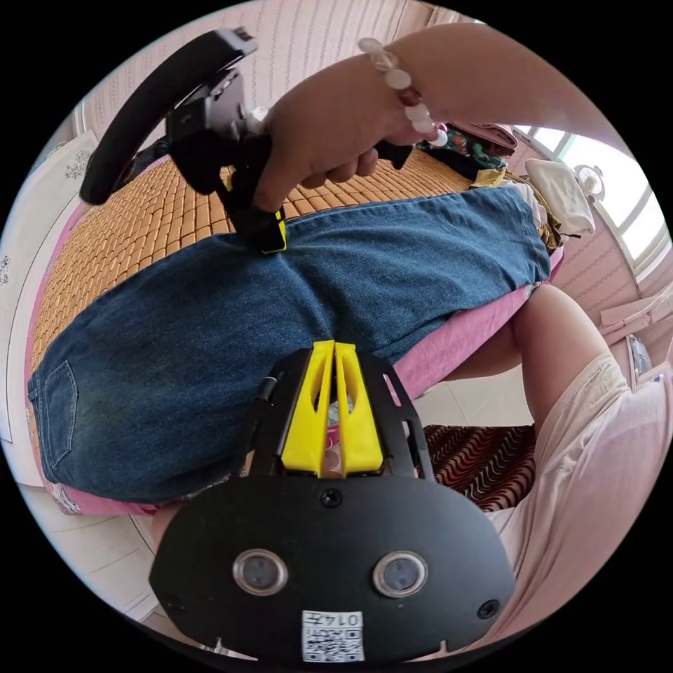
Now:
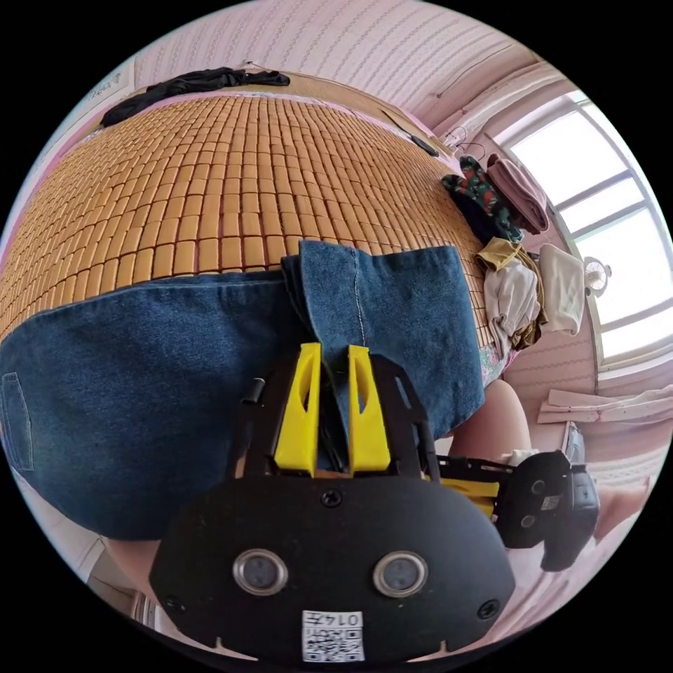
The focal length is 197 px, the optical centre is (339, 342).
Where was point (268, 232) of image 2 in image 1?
[295, 199]
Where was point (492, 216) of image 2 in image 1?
[470, 155]
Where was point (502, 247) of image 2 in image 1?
[490, 175]
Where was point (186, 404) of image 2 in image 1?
[257, 299]
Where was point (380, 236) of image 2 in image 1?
[379, 187]
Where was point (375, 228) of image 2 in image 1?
[373, 184]
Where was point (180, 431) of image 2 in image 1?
[252, 323]
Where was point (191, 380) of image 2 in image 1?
[261, 280]
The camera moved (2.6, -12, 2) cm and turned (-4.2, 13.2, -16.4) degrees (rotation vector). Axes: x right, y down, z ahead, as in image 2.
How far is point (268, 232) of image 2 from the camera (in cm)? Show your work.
Match in image 1: (295, 199)
Lens distortion: too large to triangulate
Estimated depth: about 18.7 cm
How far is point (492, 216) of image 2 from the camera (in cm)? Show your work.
Match in image 1: (470, 155)
Lens distortion: too large to triangulate
Estimated depth: about 41.3 cm
